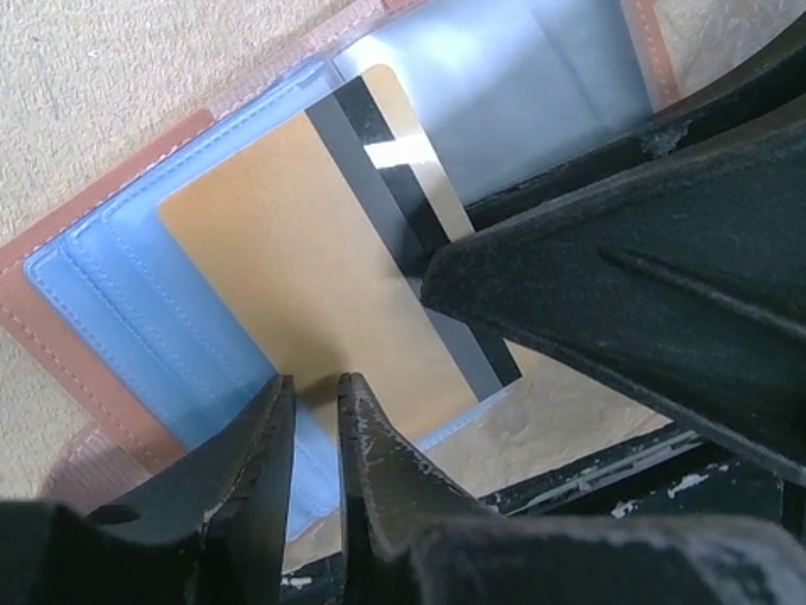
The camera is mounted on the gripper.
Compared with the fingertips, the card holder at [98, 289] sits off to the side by 4 centimeters left.
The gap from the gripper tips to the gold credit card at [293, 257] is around 3 centimeters.
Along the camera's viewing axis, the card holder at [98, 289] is 13 centimeters out.
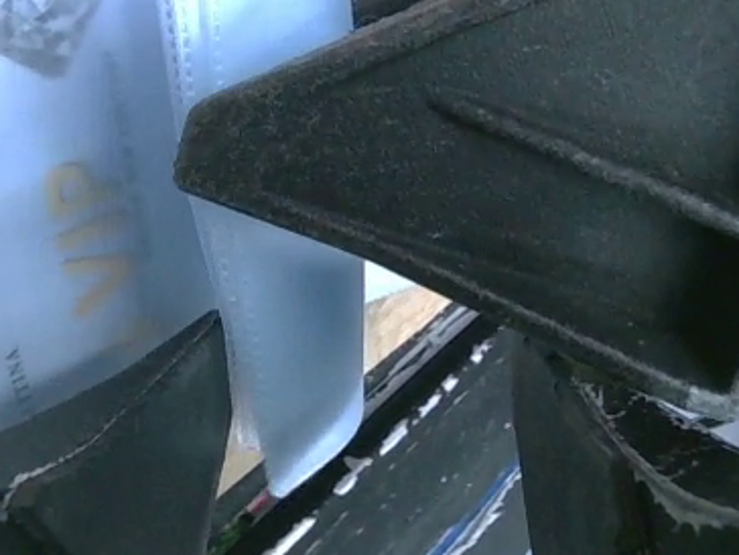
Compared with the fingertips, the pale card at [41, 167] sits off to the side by 5 centimeters left.
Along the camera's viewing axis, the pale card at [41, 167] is 12 centimeters out.
